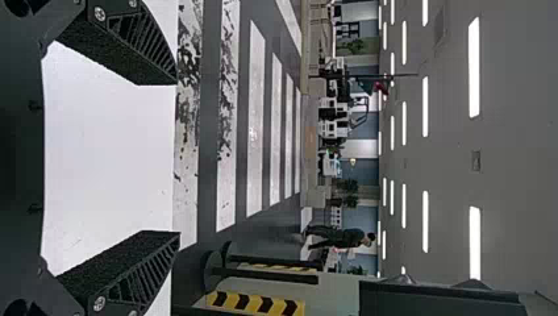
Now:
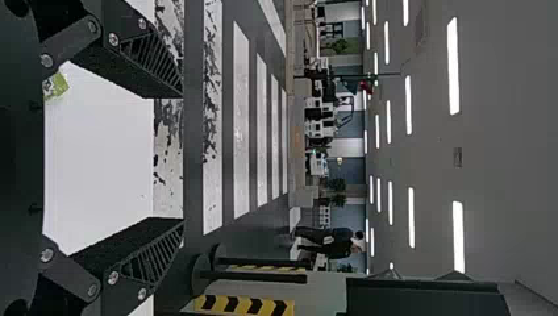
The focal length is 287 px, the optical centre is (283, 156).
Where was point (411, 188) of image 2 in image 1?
[425, 192]
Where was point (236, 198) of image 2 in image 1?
[249, 196]
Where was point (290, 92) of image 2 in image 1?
[304, 92]
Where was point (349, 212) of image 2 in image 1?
[361, 214]
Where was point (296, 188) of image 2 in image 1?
[308, 188]
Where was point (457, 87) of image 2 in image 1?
[477, 89]
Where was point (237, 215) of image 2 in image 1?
[249, 213]
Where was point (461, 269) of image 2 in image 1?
[477, 276]
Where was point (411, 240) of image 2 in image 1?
[424, 244]
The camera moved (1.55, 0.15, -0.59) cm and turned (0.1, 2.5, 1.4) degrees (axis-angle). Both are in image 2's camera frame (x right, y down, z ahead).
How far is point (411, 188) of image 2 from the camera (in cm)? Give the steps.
In image 1: (425, 192)
Lens distortion: small
With the camera's turn undone = (425, 192) rotated by (-0.1, -2.5, -1.4) degrees = (411, 189)
Disparity in y = 189 - 188 = 1 px, too small to triangulate
Depth ~ 596.1 cm
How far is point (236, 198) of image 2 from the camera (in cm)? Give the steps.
In image 1: (249, 196)
Lens distortion: small
With the camera's turn undone = (249, 196) rotated by (-0.1, -2.5, -1.4) degrees = (237, 198)
Disparity in x = 237 - 236 = 1 px, too small to triangulate
Depth ~ 320.0 cm
